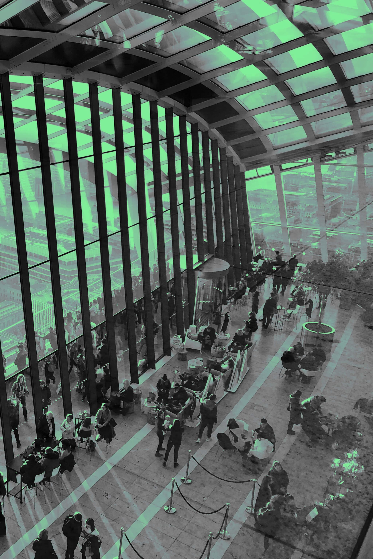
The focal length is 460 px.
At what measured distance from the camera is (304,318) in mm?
7195

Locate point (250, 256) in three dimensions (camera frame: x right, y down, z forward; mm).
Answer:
(1050, -375, 7551)

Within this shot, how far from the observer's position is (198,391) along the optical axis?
7.22 m

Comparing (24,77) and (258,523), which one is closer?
(258,523)

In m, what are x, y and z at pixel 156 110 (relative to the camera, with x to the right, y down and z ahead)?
(-0.51, -2.92, 7.95)

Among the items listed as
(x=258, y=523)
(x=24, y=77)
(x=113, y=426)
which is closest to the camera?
(x=258, y=523)

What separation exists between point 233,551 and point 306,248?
175 inches

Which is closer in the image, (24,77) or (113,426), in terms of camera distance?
(113,426)

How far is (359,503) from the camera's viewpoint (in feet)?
21.4

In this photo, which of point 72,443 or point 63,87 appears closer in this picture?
point 72,443

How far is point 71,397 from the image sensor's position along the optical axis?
30.3 feet

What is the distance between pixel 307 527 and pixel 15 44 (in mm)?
9392

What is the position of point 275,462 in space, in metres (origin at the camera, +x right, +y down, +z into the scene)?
(1.26, 2.61, 6.53)

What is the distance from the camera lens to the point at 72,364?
10.6m

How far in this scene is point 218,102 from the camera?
7.36 m

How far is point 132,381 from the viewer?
7.77m

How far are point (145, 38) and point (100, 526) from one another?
7.35 meters

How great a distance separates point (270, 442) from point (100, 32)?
24.5ft

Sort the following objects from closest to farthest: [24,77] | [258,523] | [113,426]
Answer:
1. [258,523]
2. [113,426]
3. [24,77]

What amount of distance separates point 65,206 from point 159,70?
14.8 feet

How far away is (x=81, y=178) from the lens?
10.7m

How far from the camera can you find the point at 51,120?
33.3ft

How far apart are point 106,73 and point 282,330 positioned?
6196mm
